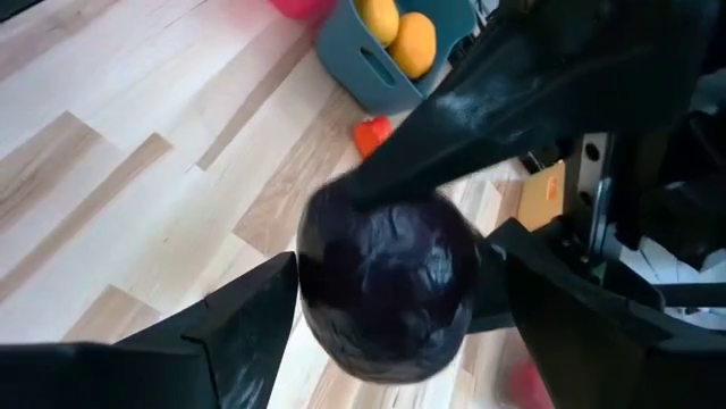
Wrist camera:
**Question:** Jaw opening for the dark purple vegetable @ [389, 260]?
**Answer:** About 4.7 centimetres, judging by the image.

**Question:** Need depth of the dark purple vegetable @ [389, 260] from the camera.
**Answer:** Approximately 9.0 centimetres.

